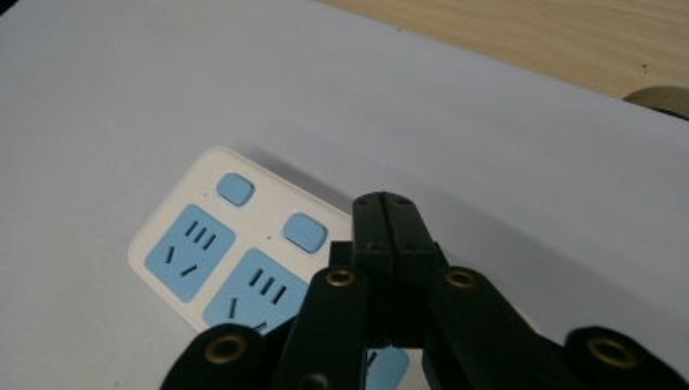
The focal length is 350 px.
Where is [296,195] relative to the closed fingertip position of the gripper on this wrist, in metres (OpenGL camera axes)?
(-0.029, 0.006, -0.039)

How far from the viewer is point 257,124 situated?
0.697 feet

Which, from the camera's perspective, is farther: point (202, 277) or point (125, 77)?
point (125, 77)

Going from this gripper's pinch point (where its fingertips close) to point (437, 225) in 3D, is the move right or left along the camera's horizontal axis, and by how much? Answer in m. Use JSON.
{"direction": "right", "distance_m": 0.034}

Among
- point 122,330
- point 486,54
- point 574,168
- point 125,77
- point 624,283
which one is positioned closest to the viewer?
point 624,283

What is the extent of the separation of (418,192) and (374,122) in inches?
1.90

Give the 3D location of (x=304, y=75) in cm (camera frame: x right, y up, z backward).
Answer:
(-2.4, 7.4, -22.0)

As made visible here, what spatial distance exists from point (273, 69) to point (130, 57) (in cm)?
13.4

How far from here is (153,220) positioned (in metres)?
0.166

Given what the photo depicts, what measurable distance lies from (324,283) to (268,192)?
0.091m

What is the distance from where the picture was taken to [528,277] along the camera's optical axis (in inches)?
5.67

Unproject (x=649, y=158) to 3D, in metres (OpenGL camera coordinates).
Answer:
(0.131, 0.016, -0.151)

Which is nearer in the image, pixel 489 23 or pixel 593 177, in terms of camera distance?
pixel 593 177

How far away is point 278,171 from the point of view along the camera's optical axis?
0.195 meters

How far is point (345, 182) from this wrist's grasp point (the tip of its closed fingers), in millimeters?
71

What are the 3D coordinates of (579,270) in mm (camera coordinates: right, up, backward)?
(94, -30, -140)

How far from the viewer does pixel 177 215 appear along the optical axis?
0.163 meters

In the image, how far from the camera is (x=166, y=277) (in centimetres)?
15.1

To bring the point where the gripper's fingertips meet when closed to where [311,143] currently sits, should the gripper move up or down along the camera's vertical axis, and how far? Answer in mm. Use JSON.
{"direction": "up", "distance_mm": 35}

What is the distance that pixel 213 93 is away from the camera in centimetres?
23.4

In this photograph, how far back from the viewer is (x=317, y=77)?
217 millimetres

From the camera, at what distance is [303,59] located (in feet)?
0.742

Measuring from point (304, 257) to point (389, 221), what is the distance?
2.26 inches

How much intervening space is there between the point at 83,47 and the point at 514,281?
37.0 centimetres

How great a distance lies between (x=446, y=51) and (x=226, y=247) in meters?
0.159

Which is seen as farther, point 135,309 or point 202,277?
point 135,309

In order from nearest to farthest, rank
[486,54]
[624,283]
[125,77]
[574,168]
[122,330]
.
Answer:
[624,283] < [574,168] < [122,330] < [486,54] < [125,77]
